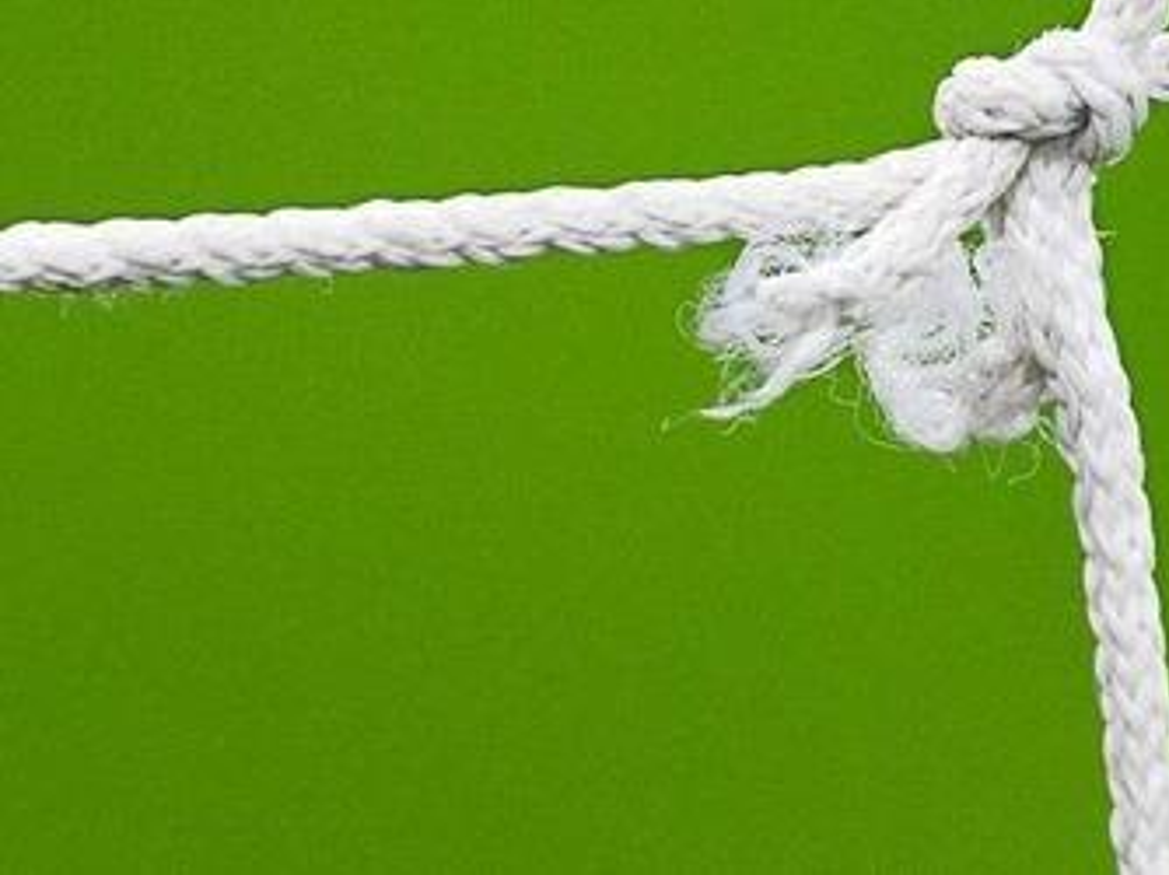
The object referred to as the knot at (1051, 96) is roughly 1.2 cm long.
Relative to the camera, the knot at (1051, 96) sits at a depth of 24.1 cm.
